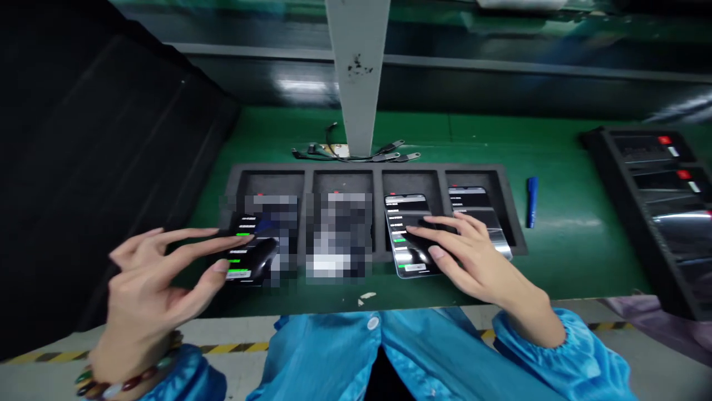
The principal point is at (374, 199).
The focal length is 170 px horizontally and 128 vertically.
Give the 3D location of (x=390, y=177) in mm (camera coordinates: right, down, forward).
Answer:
(31, -55, 329)

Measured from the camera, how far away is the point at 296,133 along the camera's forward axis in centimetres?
37.9

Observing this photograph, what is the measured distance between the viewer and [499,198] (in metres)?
0.329

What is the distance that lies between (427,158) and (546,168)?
0.259m

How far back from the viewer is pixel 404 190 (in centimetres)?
32.4

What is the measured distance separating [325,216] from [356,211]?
0.169 feet

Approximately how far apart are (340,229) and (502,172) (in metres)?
0.329

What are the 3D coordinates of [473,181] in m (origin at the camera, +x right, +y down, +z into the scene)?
(0.194, -0.045, 0.340)

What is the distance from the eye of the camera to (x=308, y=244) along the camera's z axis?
0.273 meters

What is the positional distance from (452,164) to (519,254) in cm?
23.2

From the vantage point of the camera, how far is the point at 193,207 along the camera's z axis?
28.6cm

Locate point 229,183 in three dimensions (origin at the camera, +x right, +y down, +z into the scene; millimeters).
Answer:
(-238, -35, 284)

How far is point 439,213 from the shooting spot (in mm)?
310

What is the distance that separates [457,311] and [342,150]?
0.517 m

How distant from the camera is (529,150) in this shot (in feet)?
1.266

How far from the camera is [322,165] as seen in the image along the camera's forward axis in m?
0.302

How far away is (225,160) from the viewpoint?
309 millimetres

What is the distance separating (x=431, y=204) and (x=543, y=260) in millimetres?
255
